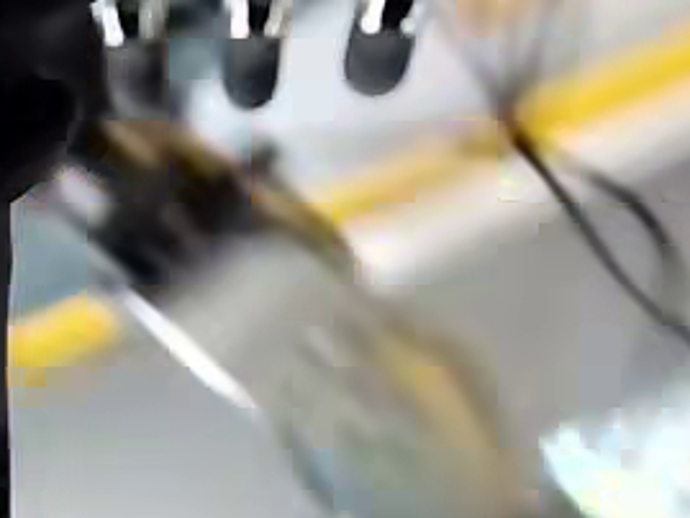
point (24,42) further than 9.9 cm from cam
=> no
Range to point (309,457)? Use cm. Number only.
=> 24.8
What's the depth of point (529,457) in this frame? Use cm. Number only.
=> 27.3
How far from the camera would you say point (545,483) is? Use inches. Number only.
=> 10.7
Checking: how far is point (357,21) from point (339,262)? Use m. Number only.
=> 0.092
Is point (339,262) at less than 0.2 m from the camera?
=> no
